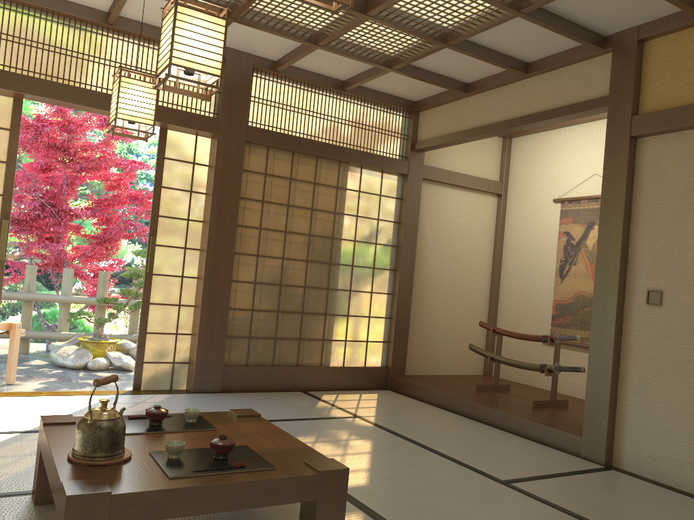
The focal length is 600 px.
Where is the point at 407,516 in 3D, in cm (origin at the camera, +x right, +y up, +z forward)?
(28, -120, 279)

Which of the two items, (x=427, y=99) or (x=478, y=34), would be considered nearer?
(x=478, y=34)

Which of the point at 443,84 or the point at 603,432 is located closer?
the point at 603,432

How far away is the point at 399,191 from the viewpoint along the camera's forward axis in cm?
628

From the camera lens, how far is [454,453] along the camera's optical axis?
3.96 meters

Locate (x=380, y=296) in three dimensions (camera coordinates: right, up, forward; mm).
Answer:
(345, -380, 6186)

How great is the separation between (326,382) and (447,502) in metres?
2.87

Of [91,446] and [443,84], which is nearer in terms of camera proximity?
[91,446]

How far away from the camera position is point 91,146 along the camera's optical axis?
22.9ft

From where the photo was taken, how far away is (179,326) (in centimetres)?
524

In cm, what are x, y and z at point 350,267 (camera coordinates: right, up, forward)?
(3, -7, 599)

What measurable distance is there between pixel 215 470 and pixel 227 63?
3950mm

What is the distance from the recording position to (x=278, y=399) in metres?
5.13

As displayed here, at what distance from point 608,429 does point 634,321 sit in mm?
740

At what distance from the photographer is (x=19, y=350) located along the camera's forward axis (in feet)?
22.6

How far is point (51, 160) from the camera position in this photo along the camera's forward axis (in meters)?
7.04

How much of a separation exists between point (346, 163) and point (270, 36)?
1487mm

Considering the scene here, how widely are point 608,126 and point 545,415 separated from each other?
2.29 metres

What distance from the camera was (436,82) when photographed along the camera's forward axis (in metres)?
5.38

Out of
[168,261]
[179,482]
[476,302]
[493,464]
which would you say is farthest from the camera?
[476,302]

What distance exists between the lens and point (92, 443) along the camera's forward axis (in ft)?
6.96

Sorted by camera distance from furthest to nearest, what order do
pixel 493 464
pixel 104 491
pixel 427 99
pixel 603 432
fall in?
pixel 427 99
pixel 603 432
pixel 493 464
pixel 104 491

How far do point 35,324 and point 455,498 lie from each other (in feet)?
30.1
